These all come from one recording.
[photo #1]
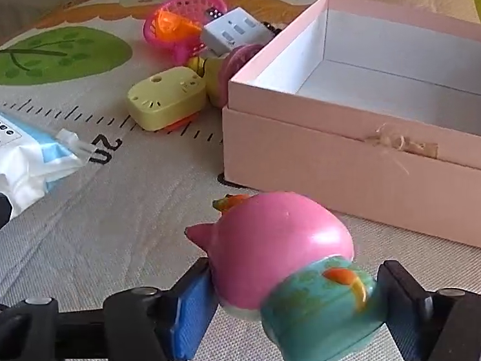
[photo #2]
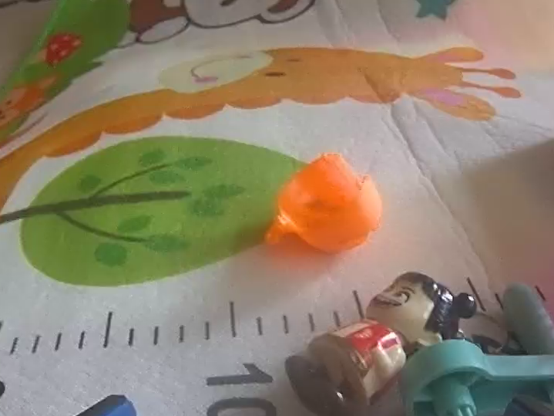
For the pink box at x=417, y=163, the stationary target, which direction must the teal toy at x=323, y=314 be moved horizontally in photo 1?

Right

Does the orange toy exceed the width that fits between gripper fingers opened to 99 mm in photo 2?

No

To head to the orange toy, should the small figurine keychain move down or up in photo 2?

Up

